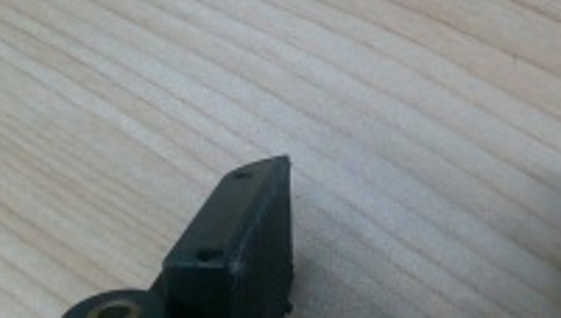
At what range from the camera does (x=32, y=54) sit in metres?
0.146

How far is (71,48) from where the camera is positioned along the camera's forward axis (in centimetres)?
14.6

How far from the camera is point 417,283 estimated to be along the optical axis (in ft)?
0.342

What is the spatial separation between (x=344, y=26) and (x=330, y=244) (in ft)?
0.178

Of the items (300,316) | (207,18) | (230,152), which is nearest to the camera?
(300,316)

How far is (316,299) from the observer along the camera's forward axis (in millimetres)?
105

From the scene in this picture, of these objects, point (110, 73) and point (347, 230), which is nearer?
point (347, 230)

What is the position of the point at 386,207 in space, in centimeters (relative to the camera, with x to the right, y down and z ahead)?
(2.0, 0.9, 11.3)

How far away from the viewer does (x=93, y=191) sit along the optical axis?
0.124 meters

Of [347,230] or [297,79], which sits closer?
[347,230]

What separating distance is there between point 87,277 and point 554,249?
0.084 m

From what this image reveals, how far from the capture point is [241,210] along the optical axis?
77mm

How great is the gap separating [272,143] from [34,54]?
6.0 centimetres

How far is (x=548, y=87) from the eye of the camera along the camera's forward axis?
0.123m

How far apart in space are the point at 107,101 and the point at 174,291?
0.078 metres

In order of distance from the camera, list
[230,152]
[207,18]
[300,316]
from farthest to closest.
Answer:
[207,18]
[230,152]
[300,316]

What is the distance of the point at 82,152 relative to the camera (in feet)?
0.425

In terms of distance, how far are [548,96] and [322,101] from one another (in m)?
0.048

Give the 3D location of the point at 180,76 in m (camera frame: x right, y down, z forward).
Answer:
(-0.021, -0.018, 0.137)

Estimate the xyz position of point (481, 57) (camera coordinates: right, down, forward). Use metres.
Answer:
(0.044, -0.023, 0.130)

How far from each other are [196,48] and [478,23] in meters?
0.064

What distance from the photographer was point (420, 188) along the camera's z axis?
0.375 ft

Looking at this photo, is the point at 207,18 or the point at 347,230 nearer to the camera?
the point at 347,230
